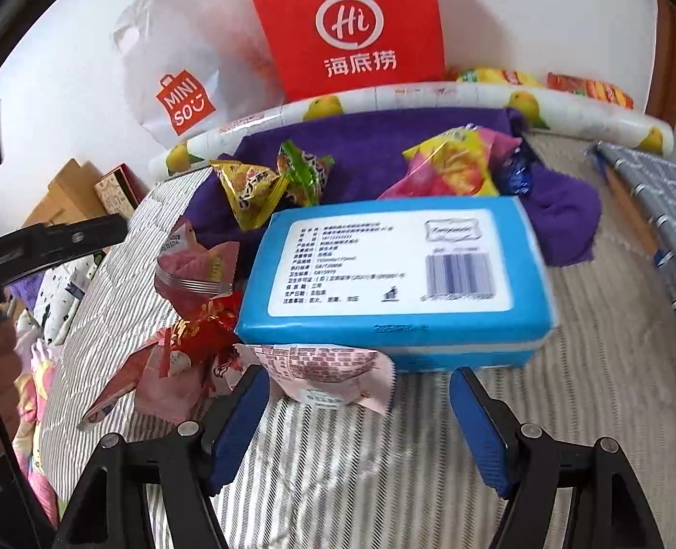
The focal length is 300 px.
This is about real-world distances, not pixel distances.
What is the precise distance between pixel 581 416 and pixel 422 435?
9.9 centimetres

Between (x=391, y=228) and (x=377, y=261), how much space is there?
0.023 meters

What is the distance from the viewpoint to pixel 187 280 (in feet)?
0.634

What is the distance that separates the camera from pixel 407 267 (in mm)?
135

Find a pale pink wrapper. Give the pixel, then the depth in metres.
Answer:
(326,374), 0.131 metres

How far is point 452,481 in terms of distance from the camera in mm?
116

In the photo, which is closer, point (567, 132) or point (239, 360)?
point (239, 360)

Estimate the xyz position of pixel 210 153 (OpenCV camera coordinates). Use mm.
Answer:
(-194, -182, 388)

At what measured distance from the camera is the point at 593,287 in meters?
0.157

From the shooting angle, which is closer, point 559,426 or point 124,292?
point 559,426

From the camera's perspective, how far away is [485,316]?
112mm

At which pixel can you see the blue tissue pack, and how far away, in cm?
(397, 274), 13.4 cm

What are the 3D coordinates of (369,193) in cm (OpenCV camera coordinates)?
(2.8, -7.6, 26.5)

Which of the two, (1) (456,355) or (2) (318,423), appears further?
(2) (318,423)

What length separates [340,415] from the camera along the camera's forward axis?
0.154 meters

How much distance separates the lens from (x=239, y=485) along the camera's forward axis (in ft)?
0.458

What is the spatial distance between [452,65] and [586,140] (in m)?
0.244

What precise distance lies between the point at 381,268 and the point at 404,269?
11mm

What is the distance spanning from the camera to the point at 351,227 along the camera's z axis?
159mm
